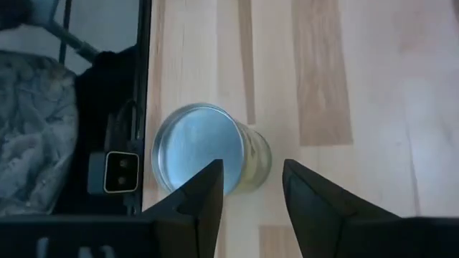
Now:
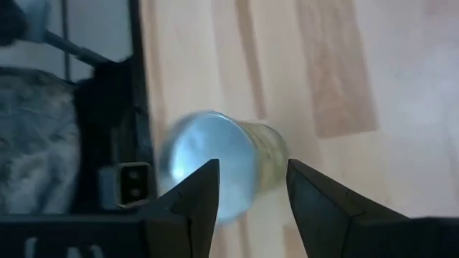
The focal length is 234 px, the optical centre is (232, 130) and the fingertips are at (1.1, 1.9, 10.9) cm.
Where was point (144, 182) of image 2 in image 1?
[133, 172]
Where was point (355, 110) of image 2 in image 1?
[335, 124]
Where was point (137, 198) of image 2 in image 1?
[123, 187]
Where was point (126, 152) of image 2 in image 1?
[119, 140]
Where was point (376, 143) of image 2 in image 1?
[350, 156]
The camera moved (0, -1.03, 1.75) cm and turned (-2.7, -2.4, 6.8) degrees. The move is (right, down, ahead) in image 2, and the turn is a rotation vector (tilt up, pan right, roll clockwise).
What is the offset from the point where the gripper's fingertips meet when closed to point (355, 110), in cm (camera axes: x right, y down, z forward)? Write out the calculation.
In image 1: (335, 124)
Lens distortion: small
With the camera's turn undone = (335, 124) rotated by (2.7, 2.4, -6.8) degrees = (345, 100)
Parallax in x = 345 - 355 = -10 px
Pixels from centre = 345 - 232 = 113 px
Depth = (focal length · move right - pixels from centre · move ahead) / parallax = (234 · 0 - 113 · 1.75) / (-10) = (0 - 197.75) / (-10) = -197.75 / (-10) = 19.8 cm
Right of the camera = (x - centre x) · depth / focal length = (355 - 232) · 19.8 / 234 = 10.4 cm
Down from the camera = (y - centre y) · depth / focal length = (110 - 130) · 19.8 / 234 = -1.7 cm
From the fingertips = (right, down, depth) - fingertips = (10.4, -1.7, 19.8) - (1.1, 1.9, 10.9) = (9.3, -3.6, 8.9) cm
Is that point where the fingertips would close? no
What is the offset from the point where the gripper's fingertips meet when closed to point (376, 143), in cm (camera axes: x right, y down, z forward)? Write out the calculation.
In image 1: (350, 156)
Lens distortion: small
With the camera's turn undone = (350, 156) rotated by (2.7, 2.4, -6.8) degrees = (364, 130)
Parallax in y = 130 - 143 = -13 px
Pixels from centre = 130 - 130 = 0 px
Depth = (focal length · move down - pixels from centre · move ahead) / parallax = (234 · (-1.03) - 0 · 1.75) / (-13) = (-241.02 - 0) / (-13) = -241.02 / (-13) = 18.5 cm
Right of the camera = (x - centre x) · depth / focal length = (376 - 232) · 18.5 / 234 = 11.4 cm
Down from the camera = (y - centre y) · depth / focal length = (143 - 130) · 18.5 / 234 = 1.0 cm
From the fingertips = (right, down, depth) - fingertips = (11.4, 1.0, 18.5) - (1.1, 1.9, 10.9) = (10.3, -0.9, 7.6) cm
Is that point where the fingertips would close? no
